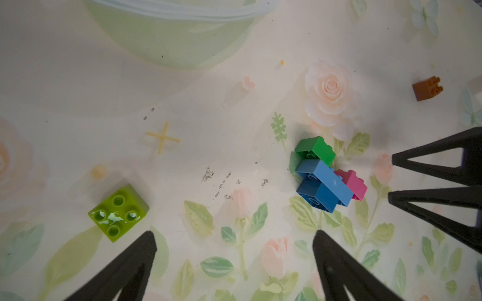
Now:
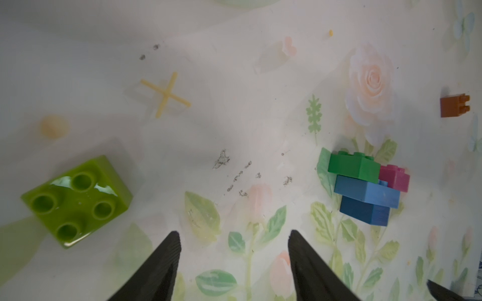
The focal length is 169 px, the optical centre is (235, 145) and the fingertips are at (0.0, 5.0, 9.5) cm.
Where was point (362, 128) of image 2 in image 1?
[328, 128]
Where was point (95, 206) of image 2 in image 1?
[126, 214]
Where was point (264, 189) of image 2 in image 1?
[245, 191]
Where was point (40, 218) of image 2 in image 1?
[98, 225]
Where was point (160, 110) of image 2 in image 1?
[160, 148]
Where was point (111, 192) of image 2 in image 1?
[135, 205]
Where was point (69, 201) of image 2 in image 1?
[112, 213]
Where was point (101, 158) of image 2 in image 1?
[127, 185]
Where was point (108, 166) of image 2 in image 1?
[132, 189]
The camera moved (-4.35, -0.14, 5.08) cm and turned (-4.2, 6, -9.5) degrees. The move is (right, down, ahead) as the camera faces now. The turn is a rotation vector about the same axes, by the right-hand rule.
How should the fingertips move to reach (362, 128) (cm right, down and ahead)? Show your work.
In image 1: (328, 128)
Lens distortion: small
Without the rotation = (328, 128) rotated by (4.2, -6, 9.5) degrees = (309, 130)
Disparity in x = 309 - 362 = -53 px
Pixels from centre = 309 - 235 = 74 px
Depth = (focal length * move right - pixels from centre * move ahead) / disparity = (169 * (-4.35) - 74 * 5.08) / (-53) = (-735.15 - 375.92) / (-53) = -1111.07 / (-53) = 21.0 cm
Right of the camera = (x - centre x) * depth / focal length = (362 - 235) * 21.0 / 169 = 15.8 cm
Down from the camera = (y - centre y) * depth / focal length = (128 - 145) * 21.0 / 169 = -2.1 cm
From the fingertips = (right, down, depth) - fingertips = (15.8, -2.1, 21.0) - (0.0, 5.0, 9.5) = (15.8, -7.1, 11.5) cm
Between the fingers? no
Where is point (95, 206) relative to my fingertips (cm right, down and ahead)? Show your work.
In image 1: (126, 214)
Lens distortion: small, but non-square pixels can throw off triangulation
Depth ≈ 8.4 cm
Right of the camera ≈ -7.0 cm
Down from the camera ≈ 2.8 cm
From the fingertips = (right, down, depth) - fingertips = (-7.0, 2.8, 8.4) - (0.0, 5.0, 9.5) = (-7.0, -2.2, -1.1) cm
Between the fingers? no
